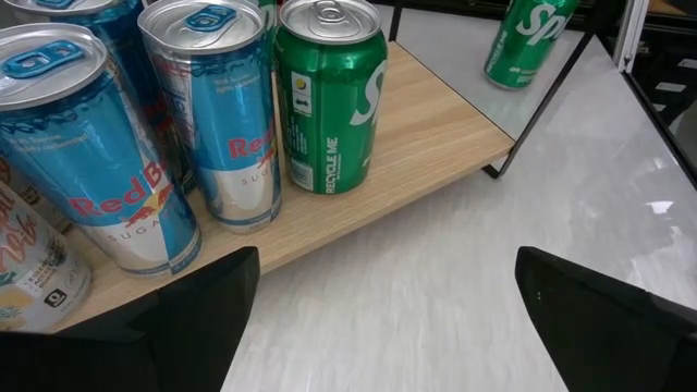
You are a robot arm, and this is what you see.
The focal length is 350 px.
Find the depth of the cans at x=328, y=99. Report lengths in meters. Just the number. 0.192
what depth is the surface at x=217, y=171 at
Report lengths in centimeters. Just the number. 19.3
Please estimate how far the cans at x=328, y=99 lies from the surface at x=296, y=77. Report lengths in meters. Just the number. 0.020
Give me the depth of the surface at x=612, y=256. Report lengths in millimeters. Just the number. 308
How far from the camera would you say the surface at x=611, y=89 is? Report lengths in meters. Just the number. 0.473
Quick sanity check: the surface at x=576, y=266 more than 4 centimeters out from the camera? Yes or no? yes
